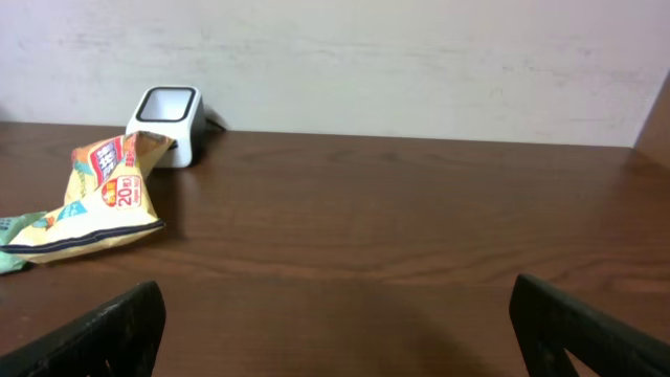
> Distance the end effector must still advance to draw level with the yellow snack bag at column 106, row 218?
0.191 m
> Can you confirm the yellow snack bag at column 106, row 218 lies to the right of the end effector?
no
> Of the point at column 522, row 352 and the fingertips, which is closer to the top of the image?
the fingertips
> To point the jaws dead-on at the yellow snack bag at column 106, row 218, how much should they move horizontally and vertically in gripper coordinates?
0.205 m left; 0.081 m down
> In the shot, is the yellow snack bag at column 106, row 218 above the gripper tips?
yes
